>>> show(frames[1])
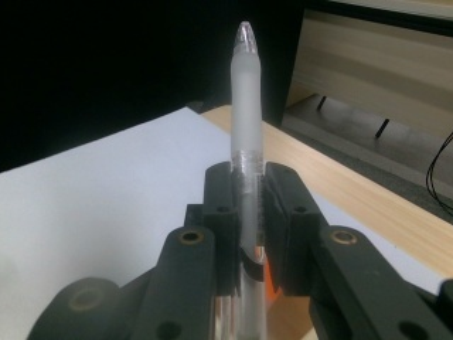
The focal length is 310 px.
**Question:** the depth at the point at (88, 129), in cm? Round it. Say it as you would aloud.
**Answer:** Seventy-six centimetres

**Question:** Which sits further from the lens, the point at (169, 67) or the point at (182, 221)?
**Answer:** The point at (169, 67)

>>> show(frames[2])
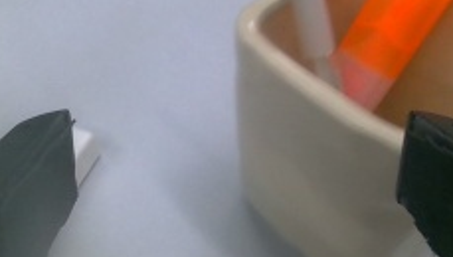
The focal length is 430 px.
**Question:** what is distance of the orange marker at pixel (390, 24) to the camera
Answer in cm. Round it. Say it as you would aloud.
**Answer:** Fifteen centimetres

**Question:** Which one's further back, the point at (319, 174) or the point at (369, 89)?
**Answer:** The point at (369, 89)

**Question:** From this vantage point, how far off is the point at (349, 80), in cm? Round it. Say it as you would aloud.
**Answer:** Seventeen centimetres

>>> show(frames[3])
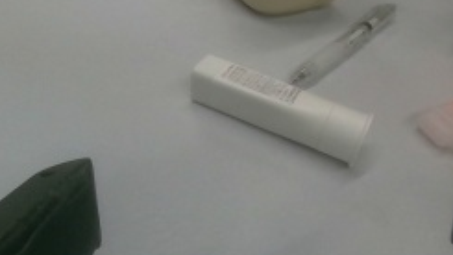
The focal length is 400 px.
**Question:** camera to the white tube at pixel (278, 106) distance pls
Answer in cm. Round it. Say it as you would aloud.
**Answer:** Nineteen centimetres

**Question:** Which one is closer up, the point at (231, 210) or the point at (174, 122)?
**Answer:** The point at (231, 210)

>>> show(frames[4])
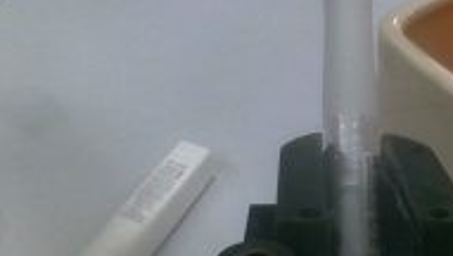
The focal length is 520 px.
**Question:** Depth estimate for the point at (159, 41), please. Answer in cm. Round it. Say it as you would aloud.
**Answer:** Thirty-seven centimetres

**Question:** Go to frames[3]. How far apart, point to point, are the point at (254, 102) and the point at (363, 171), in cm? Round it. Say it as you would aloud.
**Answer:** Six centimetres

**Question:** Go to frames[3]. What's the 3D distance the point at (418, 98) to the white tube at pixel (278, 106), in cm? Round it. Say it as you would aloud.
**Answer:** Eleven centimetres

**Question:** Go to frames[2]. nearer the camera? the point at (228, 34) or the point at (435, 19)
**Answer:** The point at (435, 19)

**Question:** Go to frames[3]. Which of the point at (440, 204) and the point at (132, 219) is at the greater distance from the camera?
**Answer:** The point at (440, 204)

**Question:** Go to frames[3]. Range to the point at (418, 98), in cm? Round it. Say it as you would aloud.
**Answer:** Twenty-four centimetres

